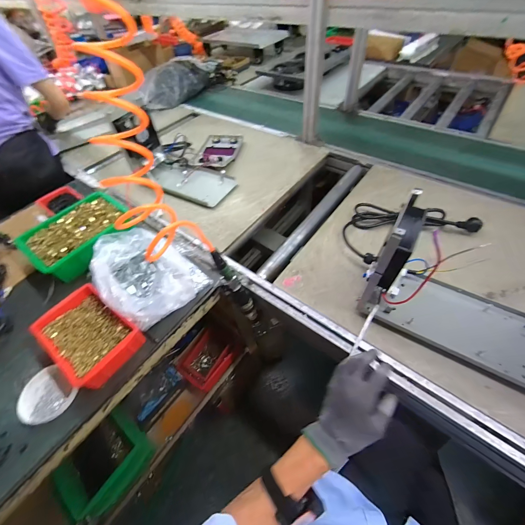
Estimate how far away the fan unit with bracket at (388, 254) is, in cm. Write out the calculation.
Endpoints: (422, 191), (357, 311)
Actual size ≈ 26.3 cm
Apparent size = √((422 − 357)² + (311 − 191)²) = 136 px
Focal length ≈ 260 px
Distance = focal length × actual size ÷ apparent size = 260 × 26.3 ÷ 136 = 50.3 cm
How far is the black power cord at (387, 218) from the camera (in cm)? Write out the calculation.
Endpoints: (355, 254), (478, 217)
Actual size ≈ 35.2 cm
Apparent size = √((478 − 355)² + (254 − 217)²) = 128 px
Distance = focal length × actual size ÷ apparent size = 260 × 35.2 ÷ 128 = 71.5 cm
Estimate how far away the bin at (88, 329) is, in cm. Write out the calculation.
Endpoints: (53, 306), (116, 372)
Actual size ≈ 19.1 cm
Apparent size = √((116 − 53)² + (372 − 306)²) = 91 px
Distance = focal length × actual size ÷ apparent size = 260 × 19.1 ÷ 91 = 54.6 cm
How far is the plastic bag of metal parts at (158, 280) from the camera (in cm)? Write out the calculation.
Endpoints: (98, 238), (183, 306)
Actual size ≈ 25.4 cm
Apparent size = √((183 − 98)² + (306 − 238)²) = 109 px
Distance = focal length × actual size ÷ apparent size = 260 × 25.4 ÷ 109 = 60.6 cm
